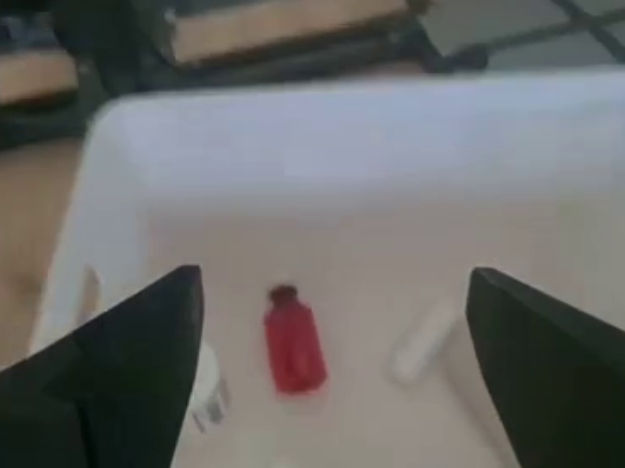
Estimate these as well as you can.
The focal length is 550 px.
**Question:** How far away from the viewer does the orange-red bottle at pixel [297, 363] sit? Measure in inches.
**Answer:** 17.5 inches

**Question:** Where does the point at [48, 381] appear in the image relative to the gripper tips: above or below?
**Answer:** below

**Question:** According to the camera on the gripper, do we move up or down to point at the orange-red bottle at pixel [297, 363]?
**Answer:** down

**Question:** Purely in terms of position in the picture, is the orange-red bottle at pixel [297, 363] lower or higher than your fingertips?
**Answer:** lower

